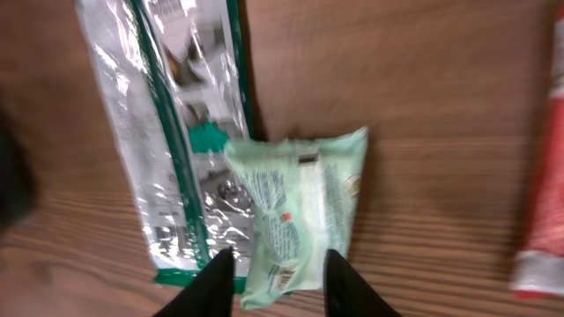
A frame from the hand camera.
Prompt: Could you check which is nearer to the camera, the point at x=535, y=81 or the point at x=89, y=132?
Response: the point at x=535, y=81

Prompt: Could you check which is nearer to the camera, the point at x=534, y=263 or the point at x=187, y=118?
Response: the point at x=534, y=263

Prompt: Could you check which is nearer to the camera, the point at x=334, y=246 or the point at x=395, y=288?
Response: the point at x=334, y=246

Prompt: How far away does the point at x=432, y=29 sit from the point where this was shot?
Response: 14.3 cm

Prompt: Could you tell me how far apart the point at x=535, y=81 and the point at x=187, y=118 really are?
Response: 19.9 cm

